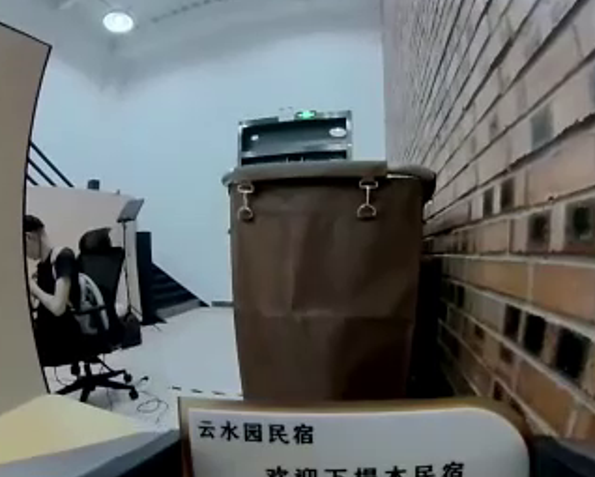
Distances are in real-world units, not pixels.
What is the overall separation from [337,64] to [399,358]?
4.77m

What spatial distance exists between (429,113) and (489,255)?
2.302 feet

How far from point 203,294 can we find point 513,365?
461.6 cm

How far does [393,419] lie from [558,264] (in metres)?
0.27

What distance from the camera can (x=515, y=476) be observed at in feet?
0.16

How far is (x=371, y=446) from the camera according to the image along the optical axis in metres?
0.06

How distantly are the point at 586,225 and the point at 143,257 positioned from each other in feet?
12.92

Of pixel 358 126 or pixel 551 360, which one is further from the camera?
pixel 358 126

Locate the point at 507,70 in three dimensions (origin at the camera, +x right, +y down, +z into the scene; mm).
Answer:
(278, -258, 317)

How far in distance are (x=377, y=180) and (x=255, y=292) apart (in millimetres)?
300

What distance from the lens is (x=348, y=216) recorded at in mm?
483

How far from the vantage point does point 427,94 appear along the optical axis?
0.91m

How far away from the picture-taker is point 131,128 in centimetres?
491.6

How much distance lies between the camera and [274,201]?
523 millimetres

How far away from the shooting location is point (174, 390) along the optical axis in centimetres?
167.0

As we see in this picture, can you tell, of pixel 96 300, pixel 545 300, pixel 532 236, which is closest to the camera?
pixel 545 300

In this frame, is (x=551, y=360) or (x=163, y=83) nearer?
(x=551, y=360)

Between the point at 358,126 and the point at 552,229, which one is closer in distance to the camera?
the point at 552,229

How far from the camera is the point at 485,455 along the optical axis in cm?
5.5

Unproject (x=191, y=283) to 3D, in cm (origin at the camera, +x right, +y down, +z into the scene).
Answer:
(-171.0, 67.4, 452.2)

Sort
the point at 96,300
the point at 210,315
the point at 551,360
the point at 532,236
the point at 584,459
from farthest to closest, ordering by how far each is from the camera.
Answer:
1. the point at 210,315
2. the point at 96,300
3. the point at 532,236
4. the point at 551,360
5. the point at 584,459

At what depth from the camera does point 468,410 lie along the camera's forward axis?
0.204 feet

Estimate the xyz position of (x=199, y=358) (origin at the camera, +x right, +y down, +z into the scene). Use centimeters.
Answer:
(-85.5, 96.2, 223.0)
